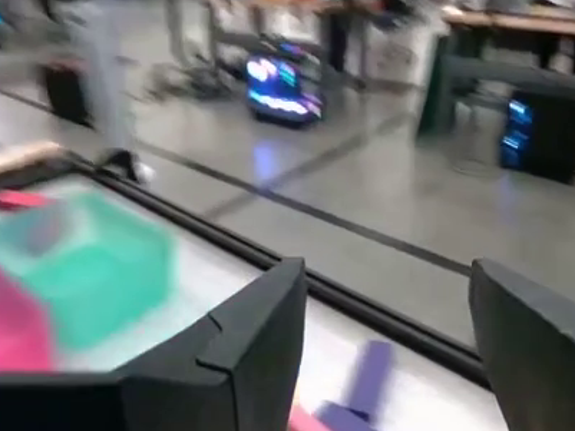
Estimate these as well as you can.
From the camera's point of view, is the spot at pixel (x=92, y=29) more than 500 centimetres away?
No.
